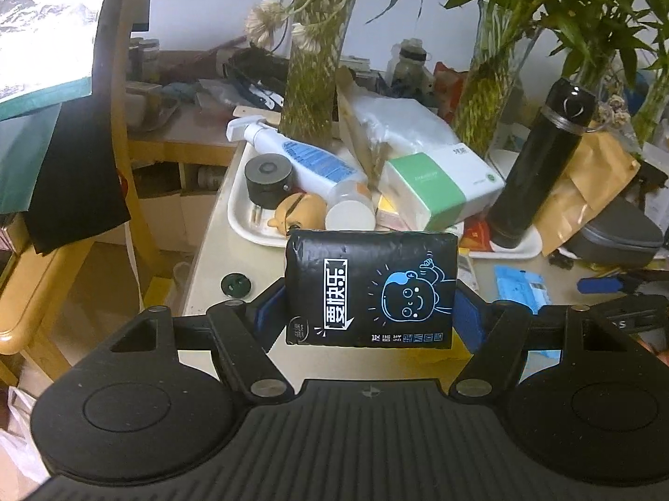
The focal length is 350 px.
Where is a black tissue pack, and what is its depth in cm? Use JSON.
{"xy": [358, 289], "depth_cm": 12.5}
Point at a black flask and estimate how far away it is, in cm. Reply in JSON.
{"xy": [560, 123], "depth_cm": 35.1}
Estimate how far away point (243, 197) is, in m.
0.404
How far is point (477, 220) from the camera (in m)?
0.472
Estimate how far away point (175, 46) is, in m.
0.833
